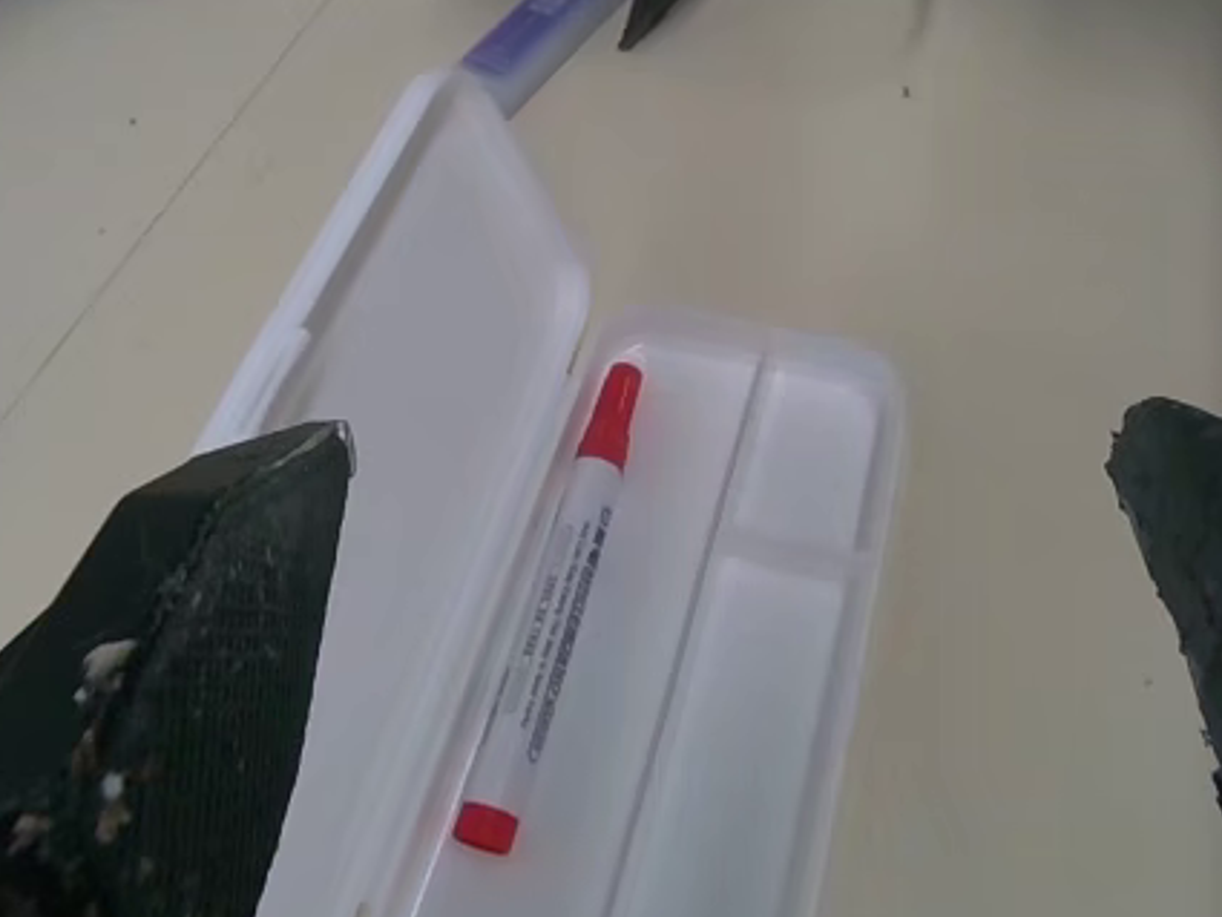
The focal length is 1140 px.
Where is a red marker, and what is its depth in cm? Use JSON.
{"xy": [521, 717], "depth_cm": 25.2}
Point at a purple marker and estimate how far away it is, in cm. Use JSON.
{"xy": [547, 27], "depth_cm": 38.8}
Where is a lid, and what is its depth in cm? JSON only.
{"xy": [426, 323], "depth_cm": 25.2}
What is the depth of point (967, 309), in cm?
32.0
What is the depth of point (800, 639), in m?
0.267
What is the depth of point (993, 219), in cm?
33.9
